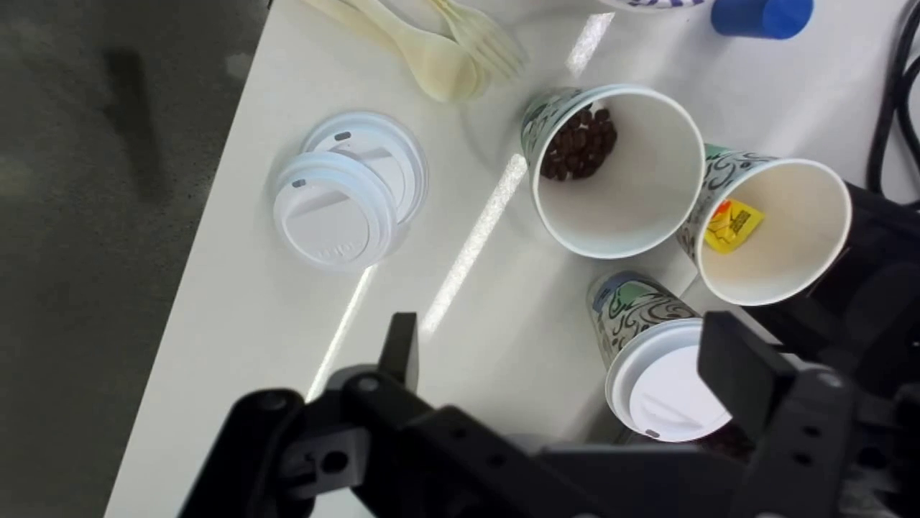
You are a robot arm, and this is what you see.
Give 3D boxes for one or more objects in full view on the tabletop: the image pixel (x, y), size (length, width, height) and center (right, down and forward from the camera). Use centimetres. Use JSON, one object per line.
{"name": "patterned paper cup", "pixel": [650, 182], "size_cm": [8.6, 8.5, 12.2], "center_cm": [7.7, -6.7, 32.5]}

